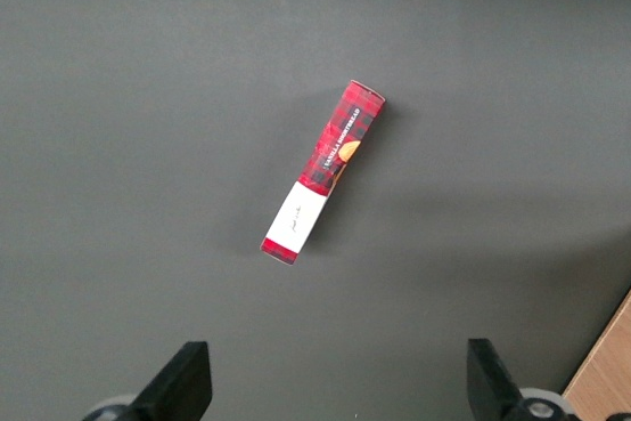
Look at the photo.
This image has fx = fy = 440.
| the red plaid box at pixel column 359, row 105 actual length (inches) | 8.5 |
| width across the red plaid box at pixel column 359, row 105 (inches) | 1.4 |
